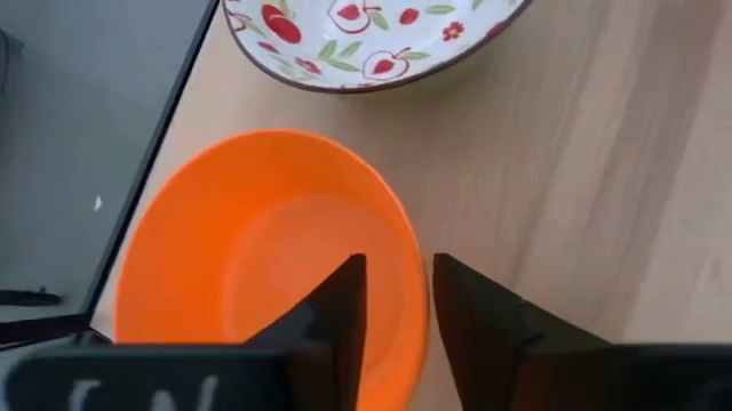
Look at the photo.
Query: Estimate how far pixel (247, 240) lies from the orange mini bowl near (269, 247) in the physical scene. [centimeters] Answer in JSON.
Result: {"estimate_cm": 1.0}
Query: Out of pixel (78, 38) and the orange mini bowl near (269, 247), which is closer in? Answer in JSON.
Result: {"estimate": "orange mini bowl near (269, 247)"}
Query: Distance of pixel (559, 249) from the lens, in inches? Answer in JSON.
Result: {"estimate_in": 6.9}
